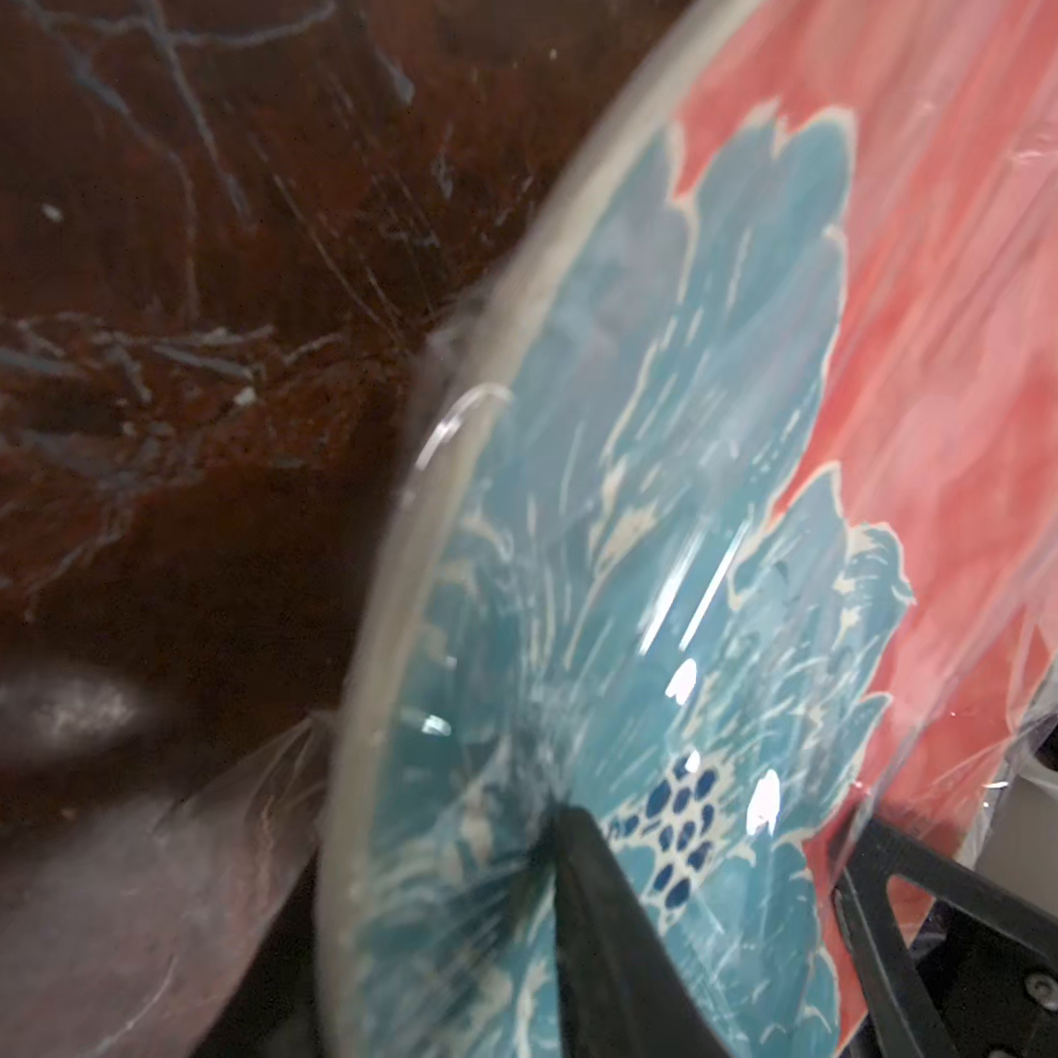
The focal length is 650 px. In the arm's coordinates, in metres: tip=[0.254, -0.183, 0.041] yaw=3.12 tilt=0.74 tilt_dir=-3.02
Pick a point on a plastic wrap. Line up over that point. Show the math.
Plastic wrap: pixel (991, 320)
Where the gripper would land: (348, 728)
Error right in the picture ≈ 0.115 m
Error up in the picture ≈ 0.060 m
Picture right, in the arm's axes = (cos(yaw), sin(yaw)) = (cos(3.12), sin(3.12)) = (-1.000, 0.022)
Picture up, in the arm's axes = (-sin(yaw), cos(yaw)) = (-0.022, -1.000)
Move = error right * picture right + error up * picture up = 0.115 * (-1.000, 0.022) + 0.060 * (-0.022, -1.000) = (-0.116, -0.057) m
Target = tip + move = (0.254, -0.183) + (-0.116, -0.057) = (0.138, -0.240) m
Distance to move = sqrt((-0.116)^2 + (-0.057)^2) = 0.129 m
Lined up before the move (within 0.02 m)? 0.129 >= 0.02, so no
